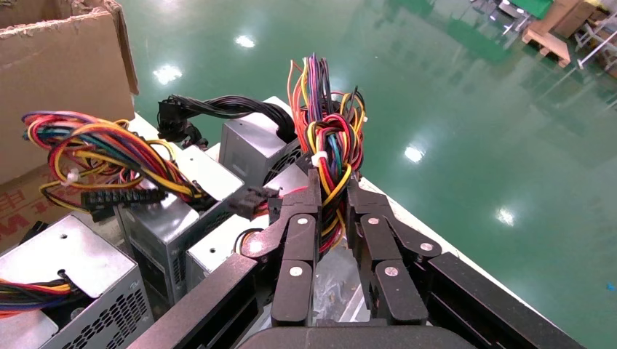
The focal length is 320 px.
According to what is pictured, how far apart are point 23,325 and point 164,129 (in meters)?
0.237

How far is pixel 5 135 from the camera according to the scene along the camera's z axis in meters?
0.286

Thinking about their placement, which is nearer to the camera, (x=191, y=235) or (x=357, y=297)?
(x=191, y=235)

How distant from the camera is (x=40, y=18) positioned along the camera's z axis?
34.3 cm

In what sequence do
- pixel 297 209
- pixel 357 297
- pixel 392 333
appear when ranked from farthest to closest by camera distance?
1. pixel 357 297
2. pixel 297 209
3. pixel 392 333

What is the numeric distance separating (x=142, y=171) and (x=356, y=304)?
1.024 ft

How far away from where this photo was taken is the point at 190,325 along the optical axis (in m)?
0.075

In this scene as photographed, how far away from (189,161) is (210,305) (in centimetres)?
23.1

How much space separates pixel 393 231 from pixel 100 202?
23.9cm

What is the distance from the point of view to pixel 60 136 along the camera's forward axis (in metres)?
0.218

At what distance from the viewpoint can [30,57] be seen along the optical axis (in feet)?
0.892

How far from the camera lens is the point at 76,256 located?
0.678 feet

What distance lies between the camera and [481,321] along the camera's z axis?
3.34 inches

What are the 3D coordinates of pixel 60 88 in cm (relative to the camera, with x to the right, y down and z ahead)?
(-24.3, -8.7, 30.5)

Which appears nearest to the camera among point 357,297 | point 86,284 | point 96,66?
point 86,284

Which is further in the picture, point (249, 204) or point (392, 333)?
point (249, 204)

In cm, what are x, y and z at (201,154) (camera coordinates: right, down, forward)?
(-10.3, -2.2, 29.9)

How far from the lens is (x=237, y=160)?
0.358 m

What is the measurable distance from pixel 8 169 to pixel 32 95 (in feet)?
0.254

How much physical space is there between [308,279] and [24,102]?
33.9 centimetres

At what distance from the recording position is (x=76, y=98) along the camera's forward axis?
0.323m

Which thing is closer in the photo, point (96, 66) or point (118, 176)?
point (118, 176)

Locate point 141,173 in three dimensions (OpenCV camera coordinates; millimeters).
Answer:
(-129, -4, 241)
